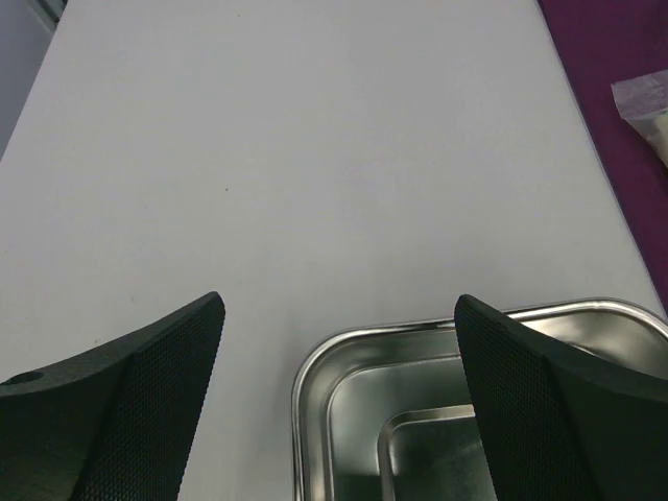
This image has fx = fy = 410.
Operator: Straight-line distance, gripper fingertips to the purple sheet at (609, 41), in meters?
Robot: Approximately 0.299 meters.
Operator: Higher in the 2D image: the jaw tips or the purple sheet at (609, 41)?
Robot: The purple sheet at (609, 41).
